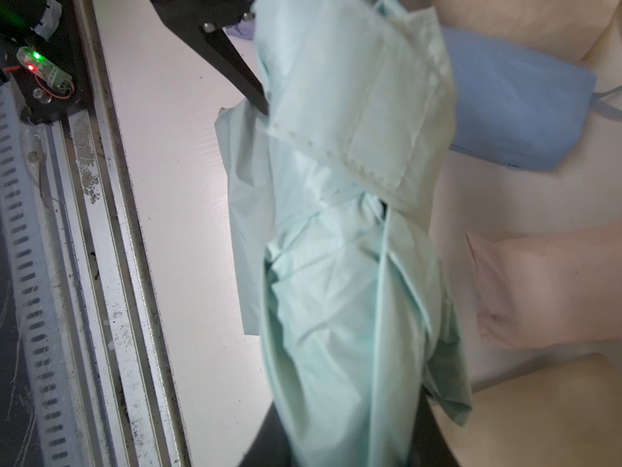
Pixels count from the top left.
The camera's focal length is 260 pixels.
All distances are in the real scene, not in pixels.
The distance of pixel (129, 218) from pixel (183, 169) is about 0.068 metres.
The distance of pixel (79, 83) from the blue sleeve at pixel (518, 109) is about 0.386 metres.
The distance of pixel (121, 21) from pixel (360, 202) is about 0.351 metres.
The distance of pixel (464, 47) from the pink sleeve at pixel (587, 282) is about 0.165 metres.
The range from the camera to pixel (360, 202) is 0.058 metres.
